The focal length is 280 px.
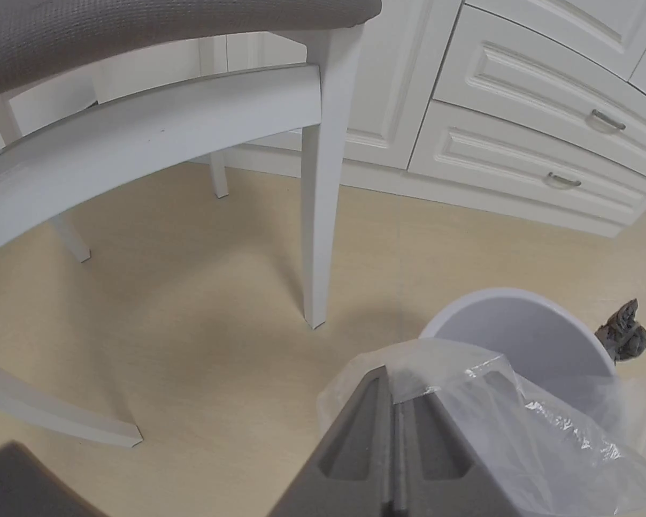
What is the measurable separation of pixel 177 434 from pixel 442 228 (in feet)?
2.08

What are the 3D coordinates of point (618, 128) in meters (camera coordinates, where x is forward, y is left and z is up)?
(0.335, -0.624, 0.275)

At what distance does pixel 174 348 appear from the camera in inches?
16.68

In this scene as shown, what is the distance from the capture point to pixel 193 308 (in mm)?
466

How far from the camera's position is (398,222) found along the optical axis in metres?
0.61

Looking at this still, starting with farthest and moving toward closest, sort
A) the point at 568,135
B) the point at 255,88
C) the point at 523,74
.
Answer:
the point at 568,135 > the point at 523,74 > the point at 255,88

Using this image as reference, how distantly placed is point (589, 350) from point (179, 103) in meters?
0.38

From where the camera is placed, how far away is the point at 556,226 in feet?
2.06

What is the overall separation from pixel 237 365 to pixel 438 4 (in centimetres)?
64.7

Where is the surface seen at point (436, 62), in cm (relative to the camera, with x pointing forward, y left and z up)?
(38.4, -18.3, 34.4)

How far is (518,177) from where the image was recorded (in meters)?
0.53

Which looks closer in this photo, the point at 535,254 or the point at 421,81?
the point at 421,81

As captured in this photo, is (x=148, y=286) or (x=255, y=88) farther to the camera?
(x=148, y=286)

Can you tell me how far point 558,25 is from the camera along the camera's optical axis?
25.7 cm

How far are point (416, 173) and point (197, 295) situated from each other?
1.700 feet

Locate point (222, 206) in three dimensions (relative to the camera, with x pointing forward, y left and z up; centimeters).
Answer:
(60.9, 22.5, 11.1)

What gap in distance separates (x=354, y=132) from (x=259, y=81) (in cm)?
45.2

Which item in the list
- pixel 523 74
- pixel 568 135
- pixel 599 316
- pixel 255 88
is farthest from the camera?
pixel 599 316

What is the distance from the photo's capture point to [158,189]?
0.63m

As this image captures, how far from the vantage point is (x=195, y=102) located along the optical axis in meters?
0.12

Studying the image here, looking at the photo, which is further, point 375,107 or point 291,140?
point 291,140

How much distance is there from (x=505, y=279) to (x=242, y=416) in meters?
0.56

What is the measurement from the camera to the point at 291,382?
15.88 inches
